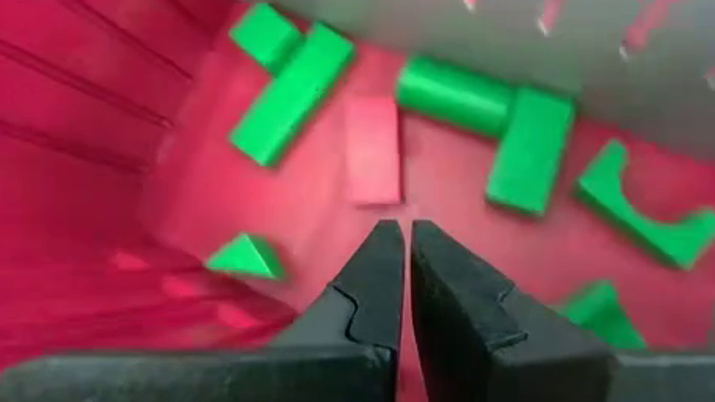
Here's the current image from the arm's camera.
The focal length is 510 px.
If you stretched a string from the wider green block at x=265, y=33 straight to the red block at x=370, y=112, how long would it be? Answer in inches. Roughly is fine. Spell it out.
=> three inches
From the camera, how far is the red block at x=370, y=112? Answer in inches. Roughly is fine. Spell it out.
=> twelve inches
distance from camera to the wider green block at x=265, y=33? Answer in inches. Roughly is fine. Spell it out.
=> twelve inches
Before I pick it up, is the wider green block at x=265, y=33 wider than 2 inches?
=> nope
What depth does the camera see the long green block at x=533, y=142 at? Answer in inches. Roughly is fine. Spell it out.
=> eleven inches
